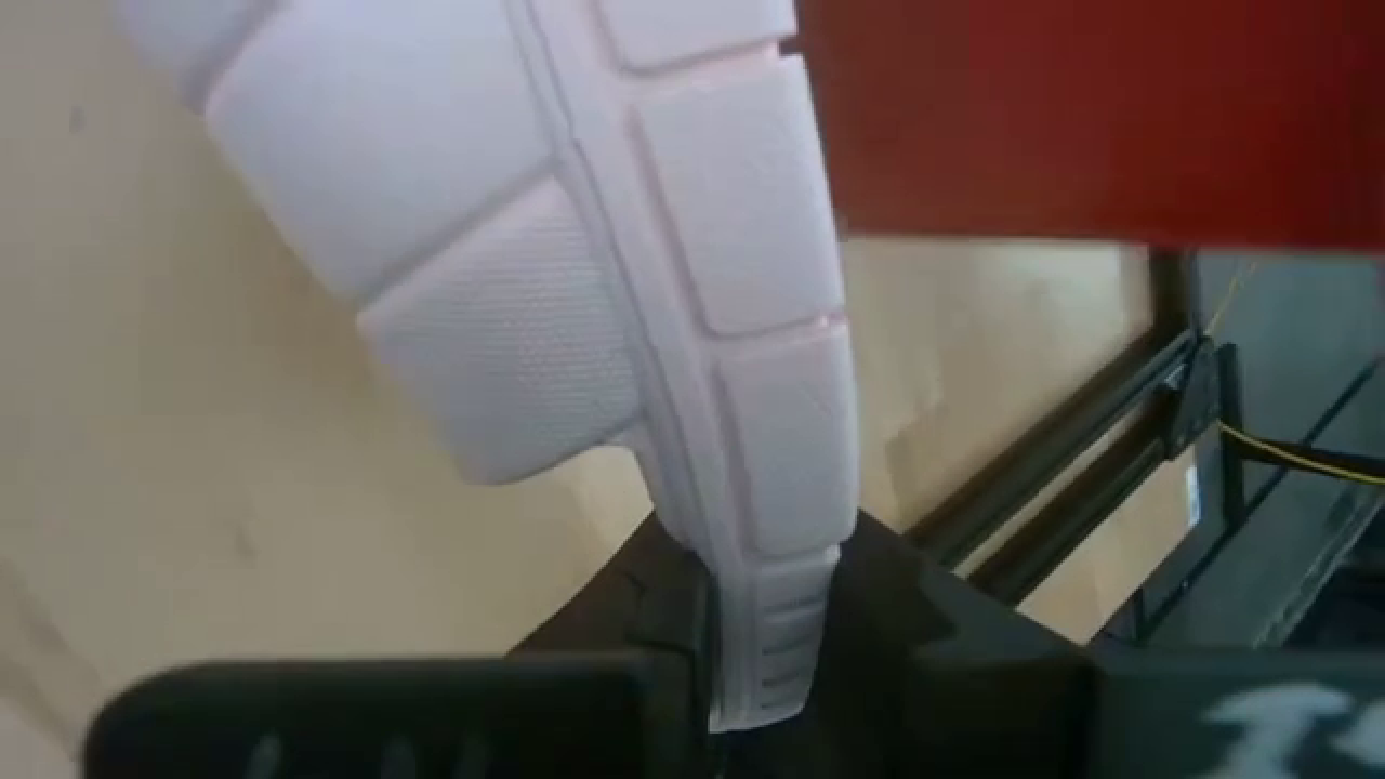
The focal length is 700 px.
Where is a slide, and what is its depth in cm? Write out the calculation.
Pixel: (628, 258)
Endpoints: (409, 395), (808, 86)
Apparent span = √((808 − 409)² + (395 − 86)²) = 505 px
Physical span ≈ 5.0 cm
Distance = focal length × physical span ÷ apparent span = 700 × 5.0 ÷ 505 = 6.9 cm
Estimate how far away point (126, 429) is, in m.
0.190
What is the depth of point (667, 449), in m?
0.073
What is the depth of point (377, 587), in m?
0.231
